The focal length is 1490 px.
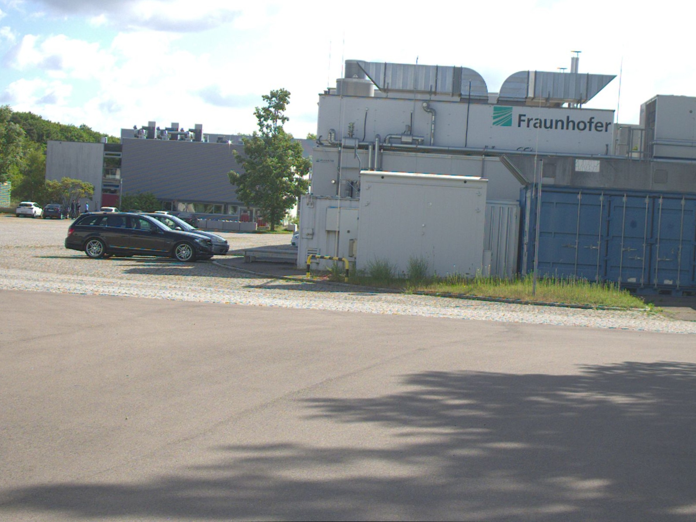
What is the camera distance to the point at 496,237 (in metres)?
39.1

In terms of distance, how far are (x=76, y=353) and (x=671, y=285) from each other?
2506 centimetres

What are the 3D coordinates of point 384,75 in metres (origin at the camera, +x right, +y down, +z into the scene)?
(1.06, -5.36, 43.45)

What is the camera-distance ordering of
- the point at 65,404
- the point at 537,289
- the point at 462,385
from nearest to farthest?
the point at 65,404 → the point at 462,385 → the point at 537,289

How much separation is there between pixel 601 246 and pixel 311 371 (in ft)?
79.5

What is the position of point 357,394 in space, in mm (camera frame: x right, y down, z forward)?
(80, 1077, 12129)

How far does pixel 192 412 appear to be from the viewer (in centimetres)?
1061

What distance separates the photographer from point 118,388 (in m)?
11.6

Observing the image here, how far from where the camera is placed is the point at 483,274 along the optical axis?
36310 mm

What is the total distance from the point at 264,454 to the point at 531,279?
24.9m

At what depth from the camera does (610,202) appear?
36.7m

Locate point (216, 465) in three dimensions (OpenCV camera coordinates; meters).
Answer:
(-0.77, 1.18, 8.71)

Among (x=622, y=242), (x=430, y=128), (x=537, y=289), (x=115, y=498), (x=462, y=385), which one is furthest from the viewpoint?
(x=430, y=128)

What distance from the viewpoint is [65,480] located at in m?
8.00

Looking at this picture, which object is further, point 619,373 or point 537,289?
point 537,289

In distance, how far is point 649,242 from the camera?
3669 cm

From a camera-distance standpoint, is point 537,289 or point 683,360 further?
point 537,289

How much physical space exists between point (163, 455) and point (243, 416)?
5.90ft

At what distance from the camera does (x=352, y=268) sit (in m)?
36.3

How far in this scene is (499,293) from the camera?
32.5 meters

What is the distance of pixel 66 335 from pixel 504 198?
962 inches

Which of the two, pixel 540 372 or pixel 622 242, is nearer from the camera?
pixel 540 372

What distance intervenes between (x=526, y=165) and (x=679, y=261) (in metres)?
4.43
